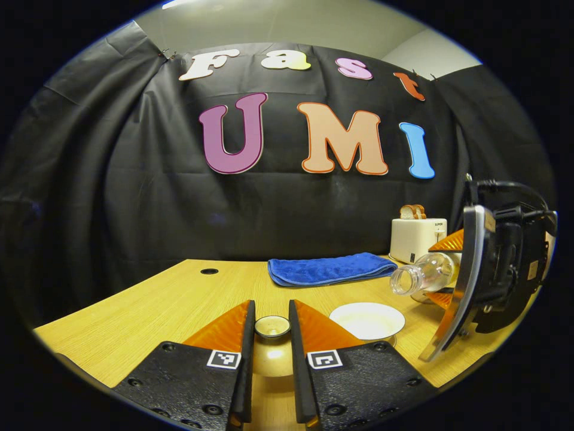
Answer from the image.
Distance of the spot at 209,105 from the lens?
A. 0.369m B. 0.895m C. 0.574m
C
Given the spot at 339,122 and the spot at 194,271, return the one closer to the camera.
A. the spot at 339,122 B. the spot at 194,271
B
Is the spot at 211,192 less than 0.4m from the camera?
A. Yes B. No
B
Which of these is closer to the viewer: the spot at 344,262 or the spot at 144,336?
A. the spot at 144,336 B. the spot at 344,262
A
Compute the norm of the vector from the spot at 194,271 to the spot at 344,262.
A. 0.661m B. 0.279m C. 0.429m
C
